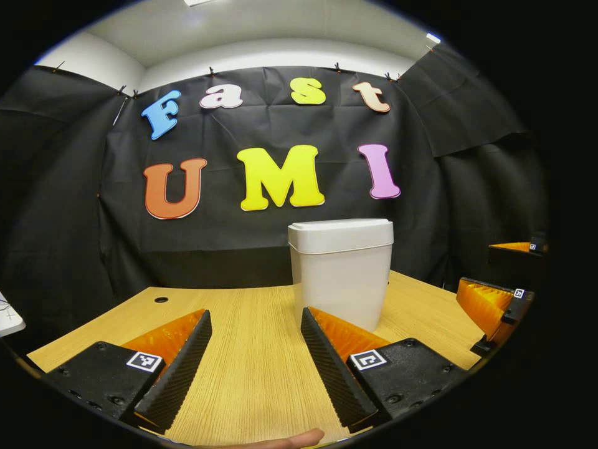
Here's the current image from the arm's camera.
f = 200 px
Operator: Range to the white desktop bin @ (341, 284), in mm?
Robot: 315 mm
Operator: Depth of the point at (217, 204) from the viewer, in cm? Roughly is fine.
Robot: 70 cm
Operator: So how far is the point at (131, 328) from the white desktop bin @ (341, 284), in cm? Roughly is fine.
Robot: 48 cm
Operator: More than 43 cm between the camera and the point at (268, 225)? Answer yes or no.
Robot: yes
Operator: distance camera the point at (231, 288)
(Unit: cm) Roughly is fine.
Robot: 67 cm
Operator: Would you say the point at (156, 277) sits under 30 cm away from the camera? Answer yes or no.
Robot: no
